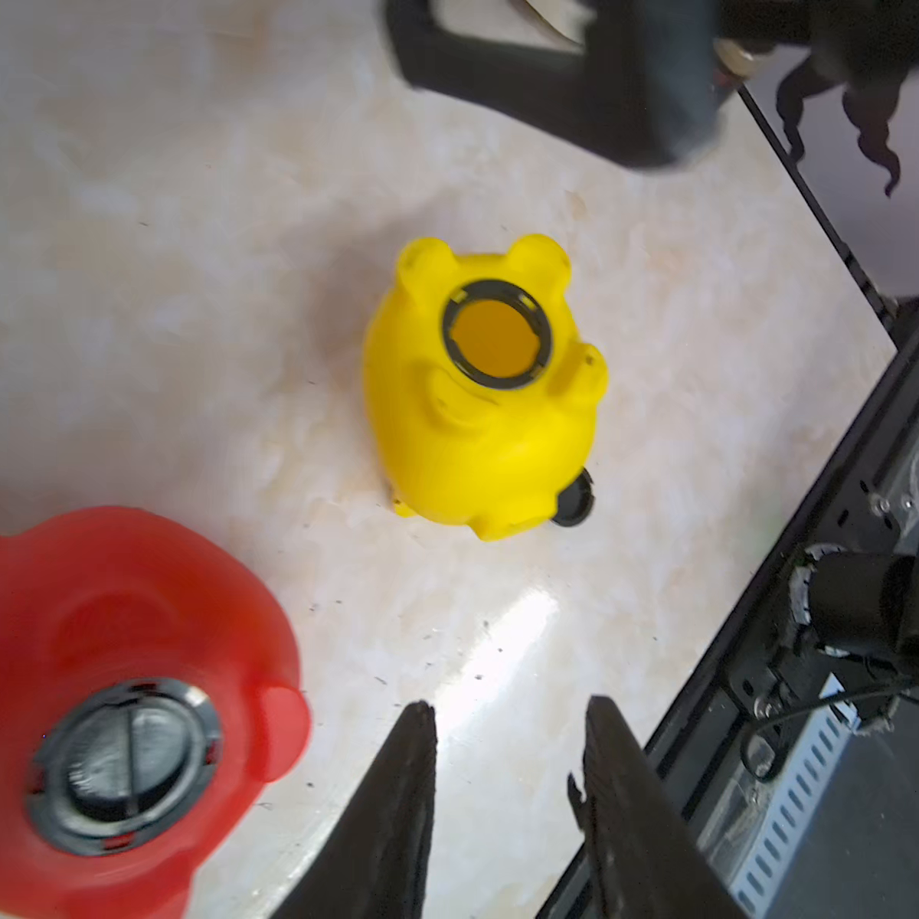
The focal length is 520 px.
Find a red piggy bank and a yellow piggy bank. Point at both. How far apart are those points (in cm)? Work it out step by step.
Red piggy bank: at (40, 622), depth ≈ 13.4 cm
Yellow piggy bank: at (481, 446), depth ≈ 19.4 cm
Gap across the image ≈ 12.0 cm
Depth gap = 19.4 - 13.4 = 6.0 cm
Distance = √(gap across the image² + depth gap²) = √(12.0² + 6.0²) = 13.4 cm
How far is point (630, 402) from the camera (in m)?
0.340
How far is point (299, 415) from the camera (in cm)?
26.0
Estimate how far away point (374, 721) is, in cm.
25.4
